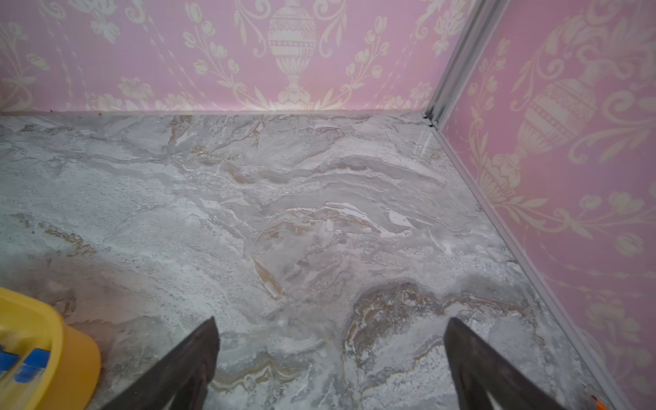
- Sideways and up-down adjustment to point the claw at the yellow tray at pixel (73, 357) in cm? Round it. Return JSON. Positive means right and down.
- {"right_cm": -19, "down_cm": 8}
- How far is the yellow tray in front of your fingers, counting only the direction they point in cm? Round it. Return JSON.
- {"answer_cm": 4}
